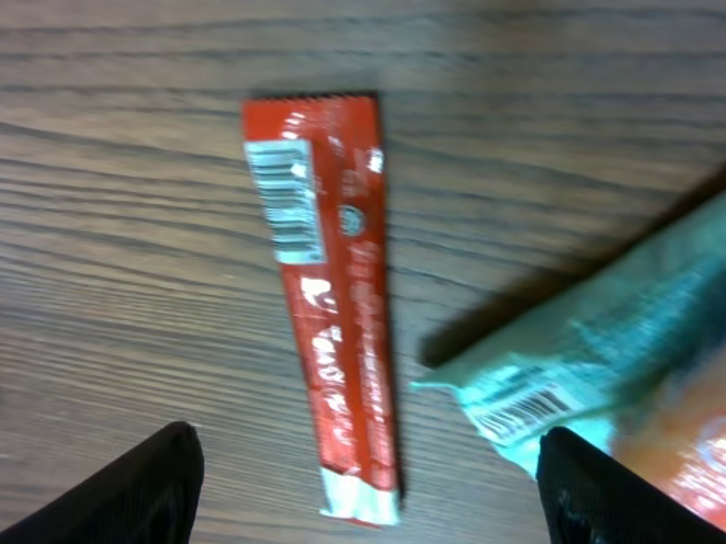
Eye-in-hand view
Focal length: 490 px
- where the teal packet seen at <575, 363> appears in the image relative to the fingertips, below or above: Above
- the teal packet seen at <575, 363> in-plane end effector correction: Right: 48mm, then up: 2mm
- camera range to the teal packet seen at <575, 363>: 117mm
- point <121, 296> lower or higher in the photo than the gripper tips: Higher
